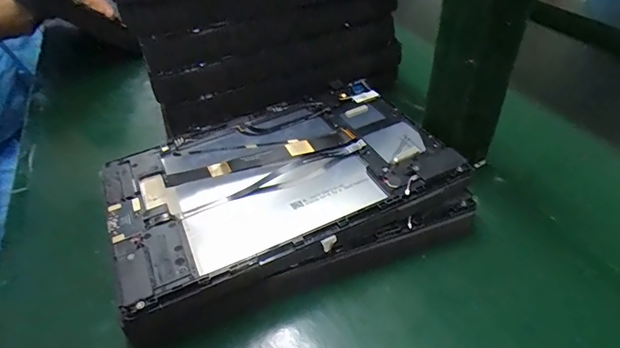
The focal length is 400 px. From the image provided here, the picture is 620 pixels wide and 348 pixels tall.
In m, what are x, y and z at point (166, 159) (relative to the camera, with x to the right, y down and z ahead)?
(-0.114, -0.011, 0.321)

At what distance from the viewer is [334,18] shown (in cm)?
38.3

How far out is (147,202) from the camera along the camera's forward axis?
0.925 ft

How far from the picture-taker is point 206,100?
37.9cm

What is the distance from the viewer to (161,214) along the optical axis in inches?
10.70

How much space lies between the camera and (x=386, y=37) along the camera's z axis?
16.53 inches

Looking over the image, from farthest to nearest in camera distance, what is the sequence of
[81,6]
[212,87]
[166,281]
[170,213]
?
1. [81,6]
2. [212,87]
3. [170,213]
4. [166,281]

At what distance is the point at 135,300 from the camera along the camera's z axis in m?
0.223

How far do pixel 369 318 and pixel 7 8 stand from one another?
1.889 feet

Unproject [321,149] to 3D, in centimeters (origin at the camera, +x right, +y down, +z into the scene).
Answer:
(0.9, -1.8, 31.1)

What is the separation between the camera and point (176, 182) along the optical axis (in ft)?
0.991

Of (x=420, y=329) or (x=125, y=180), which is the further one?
(x=125, y=180)

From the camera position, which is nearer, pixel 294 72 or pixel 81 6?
pixel 294 72

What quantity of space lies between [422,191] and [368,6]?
0.212 metres

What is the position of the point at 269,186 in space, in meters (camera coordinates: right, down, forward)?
(-0.029, 0.009, 0.289)

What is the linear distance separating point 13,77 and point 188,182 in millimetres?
416

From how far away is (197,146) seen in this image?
33.3 centimetres

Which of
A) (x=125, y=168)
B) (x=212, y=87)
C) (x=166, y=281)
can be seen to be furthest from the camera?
(x=212, y=87)

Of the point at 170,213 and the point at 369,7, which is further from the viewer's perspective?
the point at 369,7

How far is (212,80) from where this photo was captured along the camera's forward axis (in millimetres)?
372

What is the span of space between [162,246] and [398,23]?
0.316 metres

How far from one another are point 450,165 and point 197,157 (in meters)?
0.193
